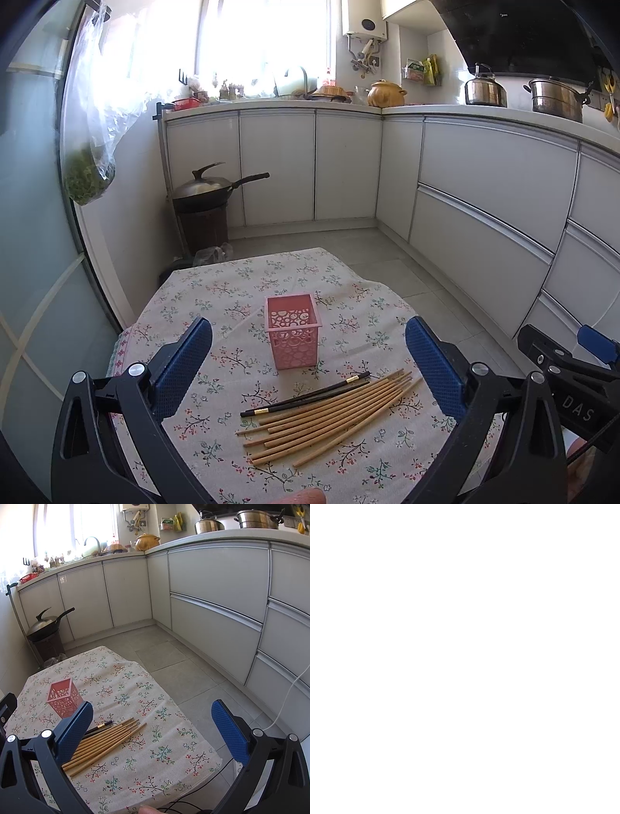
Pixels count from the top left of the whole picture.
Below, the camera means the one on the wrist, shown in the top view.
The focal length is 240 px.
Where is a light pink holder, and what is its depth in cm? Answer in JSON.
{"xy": [293, 334], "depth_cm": 31.1}
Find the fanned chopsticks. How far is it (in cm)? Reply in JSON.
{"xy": [330, 418], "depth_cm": 27.2}
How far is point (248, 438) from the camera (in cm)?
23.9
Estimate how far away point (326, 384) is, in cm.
32.7
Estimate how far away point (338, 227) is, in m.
1.475
